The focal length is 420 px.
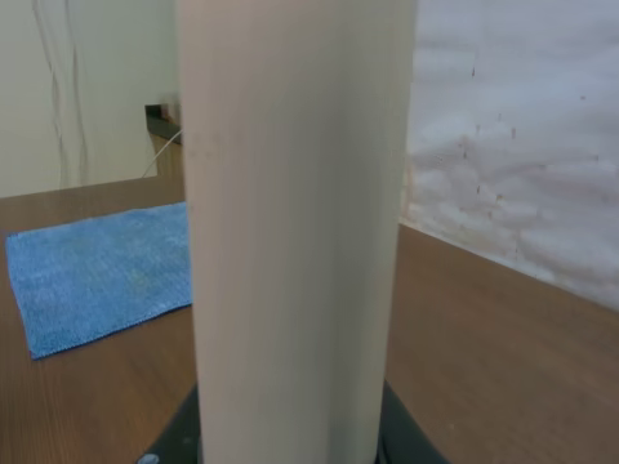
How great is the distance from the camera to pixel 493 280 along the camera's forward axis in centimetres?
48.9

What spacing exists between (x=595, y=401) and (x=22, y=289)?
0.53 metres

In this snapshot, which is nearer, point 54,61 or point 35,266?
point 35,266

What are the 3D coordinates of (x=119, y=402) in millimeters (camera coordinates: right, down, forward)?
(-137, 123, 295)

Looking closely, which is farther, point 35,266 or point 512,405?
point 35,266

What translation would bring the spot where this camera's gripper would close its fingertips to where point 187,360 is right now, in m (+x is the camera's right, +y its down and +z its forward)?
(-0.095, 0.074, 0.242)

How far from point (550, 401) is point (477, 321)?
10.2cm

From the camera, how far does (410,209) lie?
0.63 m

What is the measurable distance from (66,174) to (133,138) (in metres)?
0.30

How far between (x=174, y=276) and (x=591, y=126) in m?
0.46

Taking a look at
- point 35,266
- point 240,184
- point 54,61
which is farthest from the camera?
point 54,61

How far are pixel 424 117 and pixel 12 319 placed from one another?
0.54 metres

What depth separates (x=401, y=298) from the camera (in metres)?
0.45

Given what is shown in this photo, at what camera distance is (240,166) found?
0.05m

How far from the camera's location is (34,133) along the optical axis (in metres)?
1.47

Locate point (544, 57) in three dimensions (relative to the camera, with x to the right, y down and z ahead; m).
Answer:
(0.249, -0.186, 0.461)

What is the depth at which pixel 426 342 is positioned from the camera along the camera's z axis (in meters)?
0.38

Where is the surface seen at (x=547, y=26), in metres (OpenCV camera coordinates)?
(0.249, -0.216, 0.456)

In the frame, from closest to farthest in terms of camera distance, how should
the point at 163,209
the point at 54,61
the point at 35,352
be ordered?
the point at 35,352
the point at 163,209
the point at 54,61

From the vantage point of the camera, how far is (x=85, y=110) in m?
1.56

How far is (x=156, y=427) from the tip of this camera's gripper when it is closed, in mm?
227

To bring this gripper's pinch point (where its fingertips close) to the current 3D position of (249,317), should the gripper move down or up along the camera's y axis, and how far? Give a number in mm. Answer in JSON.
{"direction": "up", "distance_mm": 21}

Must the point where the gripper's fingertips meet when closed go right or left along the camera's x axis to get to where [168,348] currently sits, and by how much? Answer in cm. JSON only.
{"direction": "left", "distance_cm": 11.5}

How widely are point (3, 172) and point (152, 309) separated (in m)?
1.43

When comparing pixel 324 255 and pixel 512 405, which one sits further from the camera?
pixel 512 405

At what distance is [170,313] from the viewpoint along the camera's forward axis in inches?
15.75

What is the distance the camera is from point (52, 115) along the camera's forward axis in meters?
1.49
